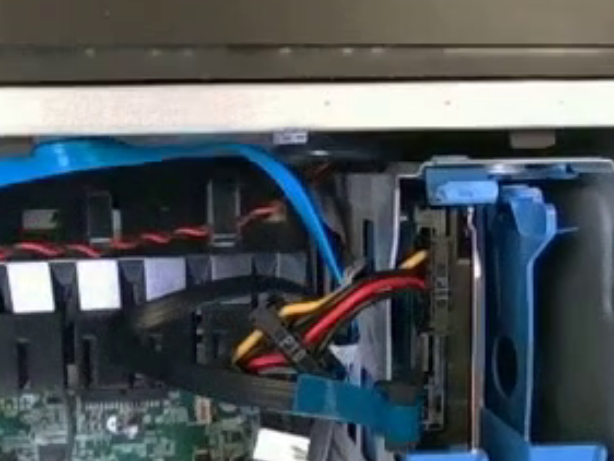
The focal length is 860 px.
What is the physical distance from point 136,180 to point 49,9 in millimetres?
80

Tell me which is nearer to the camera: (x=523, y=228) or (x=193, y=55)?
(x=193, y=55)

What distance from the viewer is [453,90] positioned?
20.4 centimetres

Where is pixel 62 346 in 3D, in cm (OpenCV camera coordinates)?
(-7.8, 3.7, 26.9)

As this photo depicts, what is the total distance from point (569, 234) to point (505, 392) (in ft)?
0.177

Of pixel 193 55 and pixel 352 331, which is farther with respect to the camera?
pixel 352 331

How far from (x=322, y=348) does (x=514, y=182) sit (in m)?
0.098

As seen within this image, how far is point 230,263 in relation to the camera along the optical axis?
26.9 centimetres

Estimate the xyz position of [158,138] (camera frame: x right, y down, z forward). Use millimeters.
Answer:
(-35, -21, 204)

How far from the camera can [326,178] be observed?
0.281 metres

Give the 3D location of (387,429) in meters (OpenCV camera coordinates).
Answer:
(0.016, 0.040, 0.172)

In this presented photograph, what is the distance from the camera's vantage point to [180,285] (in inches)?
10.61

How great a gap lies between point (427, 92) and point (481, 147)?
32 millimetres

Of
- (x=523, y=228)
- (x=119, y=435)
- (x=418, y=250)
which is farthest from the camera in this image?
(x=119, y=435)

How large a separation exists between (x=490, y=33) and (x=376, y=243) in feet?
0.224

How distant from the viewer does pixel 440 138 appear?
0.232 meters

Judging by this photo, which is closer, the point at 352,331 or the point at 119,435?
the point at 352,331

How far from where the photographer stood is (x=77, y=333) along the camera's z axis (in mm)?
270

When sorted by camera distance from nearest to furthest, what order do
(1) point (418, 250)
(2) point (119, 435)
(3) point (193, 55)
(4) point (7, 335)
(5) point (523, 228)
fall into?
(3) point (193, 55) < (1) point (418, 250) < (5) point (523, 228) < (4) point (7, 335) < (2) point (119, 435)

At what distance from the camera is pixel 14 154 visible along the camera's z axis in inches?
7.81

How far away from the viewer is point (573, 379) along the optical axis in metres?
0.278

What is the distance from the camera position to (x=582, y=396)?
0.891ft

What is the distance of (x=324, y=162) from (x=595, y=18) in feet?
0.299
